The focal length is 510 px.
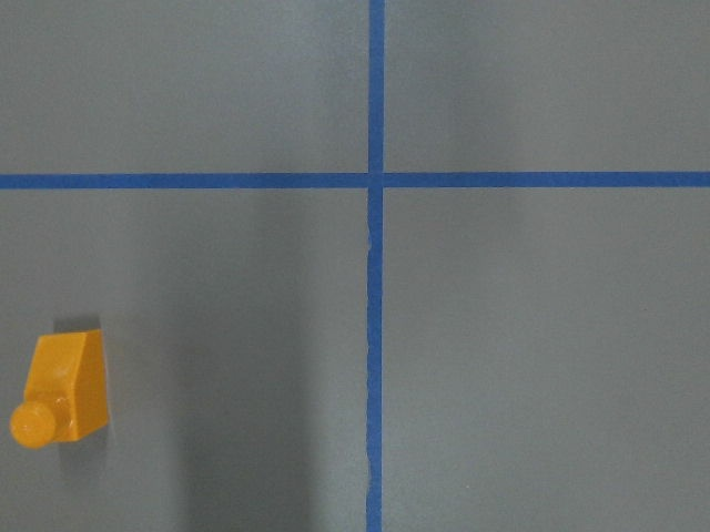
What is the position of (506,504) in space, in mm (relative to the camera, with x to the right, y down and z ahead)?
(97, 156, 332)

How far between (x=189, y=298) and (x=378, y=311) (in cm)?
12.5

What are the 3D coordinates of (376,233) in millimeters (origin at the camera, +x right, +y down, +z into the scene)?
(13, -20, 335)

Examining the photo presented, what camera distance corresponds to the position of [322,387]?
1.100 feet

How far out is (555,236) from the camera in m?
0.332

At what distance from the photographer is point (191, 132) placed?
1.111 feet

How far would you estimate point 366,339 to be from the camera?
33.5cm

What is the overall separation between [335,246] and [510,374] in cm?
14.1

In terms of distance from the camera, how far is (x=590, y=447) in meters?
0.331

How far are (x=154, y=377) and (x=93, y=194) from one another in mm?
128

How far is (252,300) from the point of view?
337 mm

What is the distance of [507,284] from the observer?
1.092 ft

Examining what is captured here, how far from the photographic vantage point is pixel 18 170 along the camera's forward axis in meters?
0.342

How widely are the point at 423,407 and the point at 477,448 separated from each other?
0.144 ft

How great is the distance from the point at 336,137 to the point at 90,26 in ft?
0.595

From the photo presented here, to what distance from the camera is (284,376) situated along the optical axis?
0.336 m

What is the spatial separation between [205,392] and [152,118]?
18.5cm

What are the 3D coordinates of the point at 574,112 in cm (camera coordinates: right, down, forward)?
(14.1, -9.9, 33.2)
